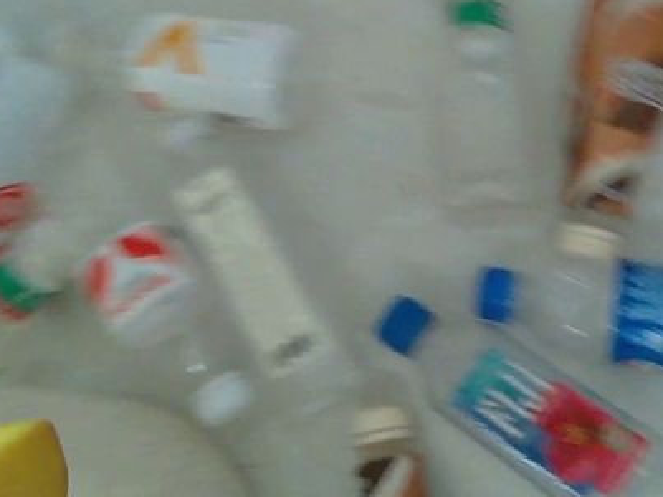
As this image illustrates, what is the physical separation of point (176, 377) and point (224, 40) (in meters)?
0.214

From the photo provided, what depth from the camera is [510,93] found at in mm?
407

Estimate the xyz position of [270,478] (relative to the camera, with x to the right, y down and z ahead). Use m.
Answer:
(-0.036, 0.137, 0.401)

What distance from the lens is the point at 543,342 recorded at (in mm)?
376

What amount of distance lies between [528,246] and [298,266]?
0.145 m

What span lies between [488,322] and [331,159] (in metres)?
0.147

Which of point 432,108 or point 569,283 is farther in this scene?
point 432,108

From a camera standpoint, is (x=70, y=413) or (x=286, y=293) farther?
(x=70, y=413)

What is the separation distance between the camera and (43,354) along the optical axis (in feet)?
1.499

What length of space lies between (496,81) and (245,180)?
18.0cm

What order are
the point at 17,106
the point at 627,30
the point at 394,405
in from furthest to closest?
the point at 17,106 → the point at 394,405 → the point at 627,30

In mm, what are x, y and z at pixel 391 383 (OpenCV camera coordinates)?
(36, 81, 393)

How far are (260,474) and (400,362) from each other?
4.28 inches

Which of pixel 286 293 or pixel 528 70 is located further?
pixel 528 70

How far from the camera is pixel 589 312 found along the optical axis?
343 millimetres

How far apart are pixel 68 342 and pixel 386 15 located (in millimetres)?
311

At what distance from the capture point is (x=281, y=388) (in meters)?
0.409

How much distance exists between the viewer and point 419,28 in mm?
433

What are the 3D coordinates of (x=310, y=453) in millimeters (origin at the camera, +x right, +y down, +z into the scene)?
(-12, 122, 398)

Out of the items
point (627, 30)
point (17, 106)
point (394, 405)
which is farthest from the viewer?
point (17, 106)

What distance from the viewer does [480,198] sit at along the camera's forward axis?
0.400m

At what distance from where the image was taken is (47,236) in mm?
423

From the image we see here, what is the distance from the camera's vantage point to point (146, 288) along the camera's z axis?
0.378 metres
